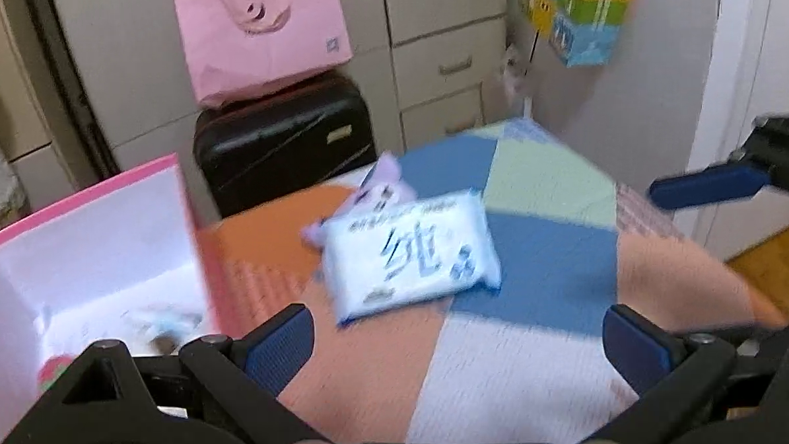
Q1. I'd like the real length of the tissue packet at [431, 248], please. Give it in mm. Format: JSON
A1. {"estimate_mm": 129}

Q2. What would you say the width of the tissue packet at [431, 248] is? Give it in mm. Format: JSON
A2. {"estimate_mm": 75}

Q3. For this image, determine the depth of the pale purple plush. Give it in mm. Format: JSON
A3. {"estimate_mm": 414}

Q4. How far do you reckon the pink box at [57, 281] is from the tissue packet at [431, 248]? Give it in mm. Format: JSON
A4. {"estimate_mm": 334}

